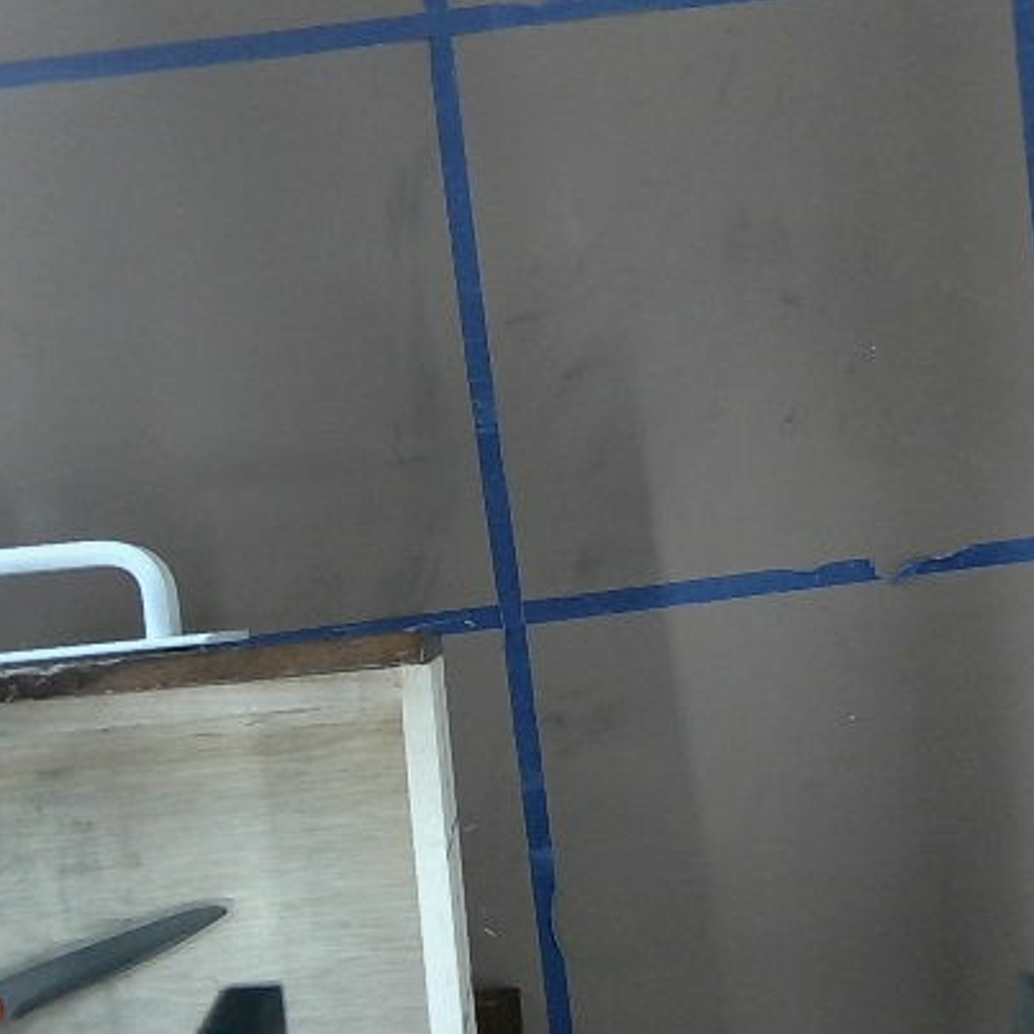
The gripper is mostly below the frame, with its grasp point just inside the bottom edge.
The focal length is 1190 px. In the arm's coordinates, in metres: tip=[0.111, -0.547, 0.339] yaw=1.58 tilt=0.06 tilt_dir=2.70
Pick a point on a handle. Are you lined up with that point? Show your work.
Handle: at (75, 555)
Where the gripper would land: (561, 674)
Offset right in the picture ≈ -0.146 m
Offset up in the picture ≈ 0.057 m
Picture right, in the arm's axes = (cos(yaw), sin(yaw)) = (cos(1.58), sin(1.58)) = (-0.009, 1.000)
Picture up, in the arm's axes = (-sin(yaw), cos(yaw)) = (-1.000, -0.009)
Move = offset right * picture right + offset up * picture up = -0.146 * (-0.009, 1.000) + 0.057 * (-1.000, -0.009) = (-0.056, -0.147) m
Goal = tip + move = (0.111, -0.547) + (-0.056, -0.147) = (0.055, -0.694) m
Distance to move = sqrt((-0.056)^2 + (-0.147)^2) = 0.157 m
Lined up (within 0.02 m)? 0.157 >= 0.02, so no
